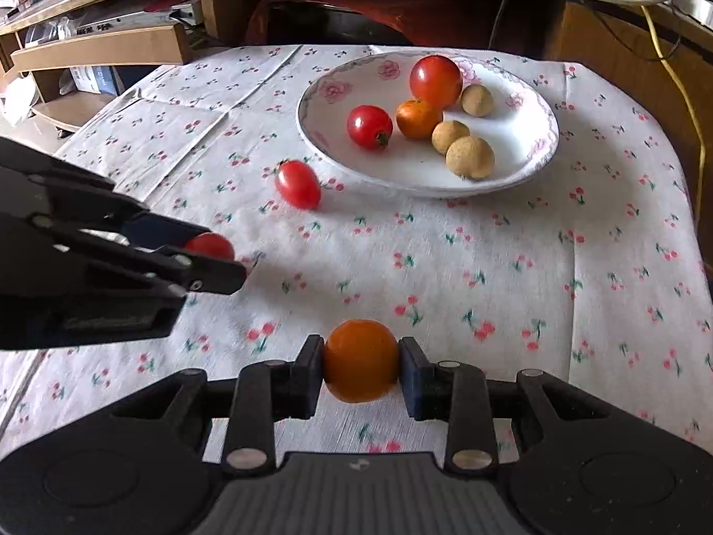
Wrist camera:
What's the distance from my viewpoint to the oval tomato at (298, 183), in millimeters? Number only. 224
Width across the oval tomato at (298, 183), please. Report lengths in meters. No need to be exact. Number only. 0.03
